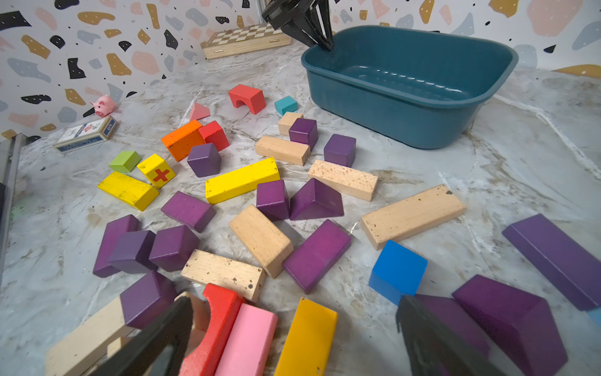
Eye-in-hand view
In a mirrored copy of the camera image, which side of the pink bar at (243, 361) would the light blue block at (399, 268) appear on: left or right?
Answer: Left.
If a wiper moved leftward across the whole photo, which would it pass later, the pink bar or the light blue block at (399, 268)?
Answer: The pink bar.
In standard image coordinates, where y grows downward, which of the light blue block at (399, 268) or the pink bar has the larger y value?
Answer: The pink bar.
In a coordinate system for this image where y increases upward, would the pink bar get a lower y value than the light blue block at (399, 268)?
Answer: Yes.
